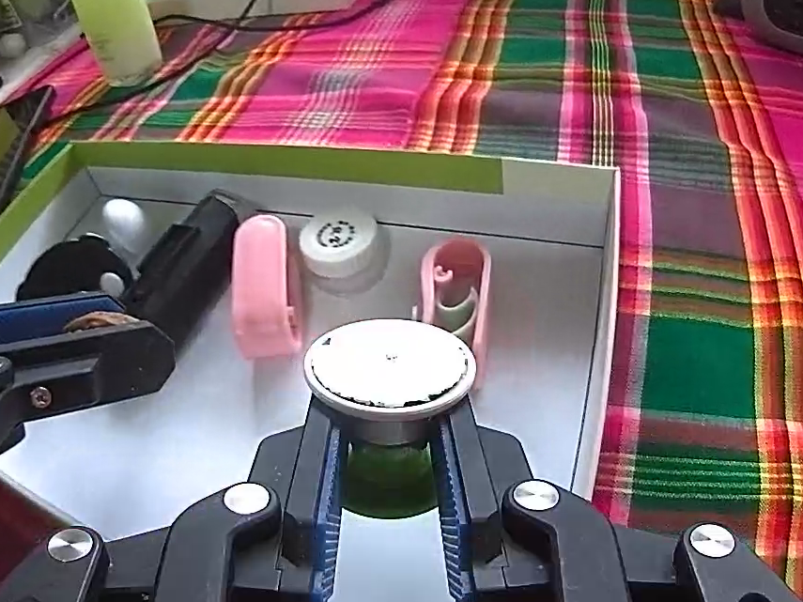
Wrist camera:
Q1. In a 1x2 grid whose cells are indexed by increasing x, which cell contains the pink clip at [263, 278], column 1 or column 0?
A1. column 0

Q2. Which side edge of the image, right or left, would the pink clip reach if pushed sideways along the longest route out?
A2. right

